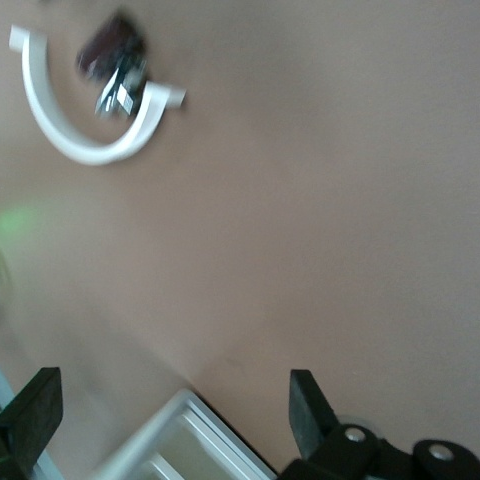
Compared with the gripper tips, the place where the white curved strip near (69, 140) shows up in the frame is higher.
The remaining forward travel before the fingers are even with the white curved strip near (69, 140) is 24.4 centimeters.
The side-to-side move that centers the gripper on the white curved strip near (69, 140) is 12.4 centimeters left.
